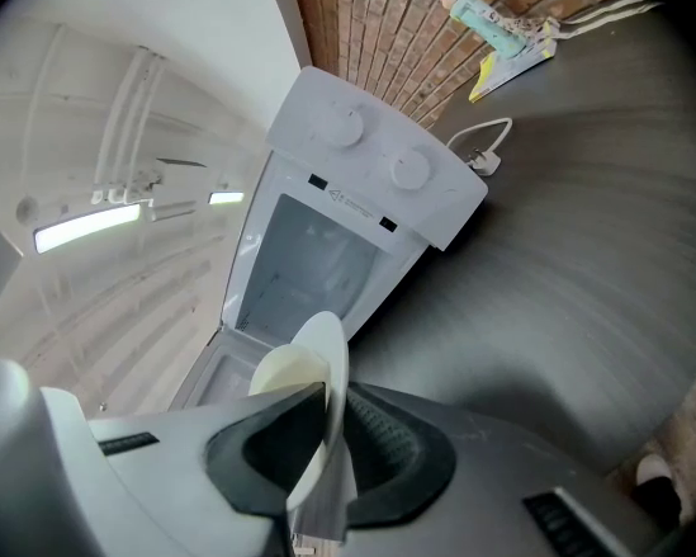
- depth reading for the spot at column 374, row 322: 33.3 centimetres.
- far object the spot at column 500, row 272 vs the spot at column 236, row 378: The spot at column 236, row 378.
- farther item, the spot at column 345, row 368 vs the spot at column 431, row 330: The spot at column 431, row 330.
